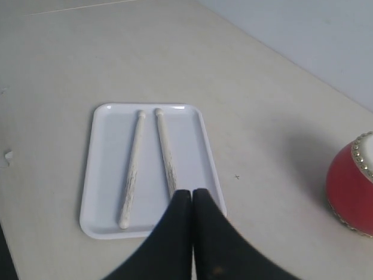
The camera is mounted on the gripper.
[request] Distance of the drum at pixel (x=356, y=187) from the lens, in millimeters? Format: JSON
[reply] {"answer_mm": 387}
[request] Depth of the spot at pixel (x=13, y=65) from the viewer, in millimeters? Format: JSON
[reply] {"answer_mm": 595}
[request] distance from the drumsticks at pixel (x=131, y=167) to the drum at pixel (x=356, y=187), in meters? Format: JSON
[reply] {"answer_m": 0.310}
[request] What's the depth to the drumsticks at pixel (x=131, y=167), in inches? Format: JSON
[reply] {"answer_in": 17.9}
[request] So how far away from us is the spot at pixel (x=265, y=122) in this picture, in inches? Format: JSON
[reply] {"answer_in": 22.6}
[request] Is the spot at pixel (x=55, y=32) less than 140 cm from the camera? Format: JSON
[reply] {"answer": true}
